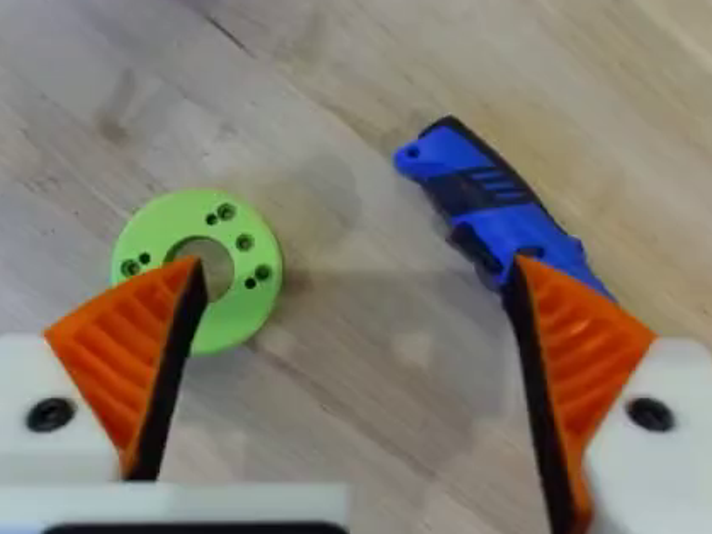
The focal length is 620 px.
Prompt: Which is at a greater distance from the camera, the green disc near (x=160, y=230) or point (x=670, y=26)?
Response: Point (x=670, y=26), I'd say.

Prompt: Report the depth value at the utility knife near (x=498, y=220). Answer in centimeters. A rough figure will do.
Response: The depth is 34 cm.

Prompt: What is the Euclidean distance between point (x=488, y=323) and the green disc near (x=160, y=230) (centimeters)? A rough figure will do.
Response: roughly 20 cm

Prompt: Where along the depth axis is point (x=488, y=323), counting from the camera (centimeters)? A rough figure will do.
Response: It's about 38 cm away.

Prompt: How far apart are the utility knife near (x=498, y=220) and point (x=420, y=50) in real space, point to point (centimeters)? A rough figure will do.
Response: Approximately 12 cm.

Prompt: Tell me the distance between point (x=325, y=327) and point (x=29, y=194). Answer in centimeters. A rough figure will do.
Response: 18 cm

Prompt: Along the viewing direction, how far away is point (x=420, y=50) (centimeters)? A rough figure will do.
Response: I'd say 37 cm.

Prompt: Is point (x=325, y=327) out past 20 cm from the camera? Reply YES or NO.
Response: YES

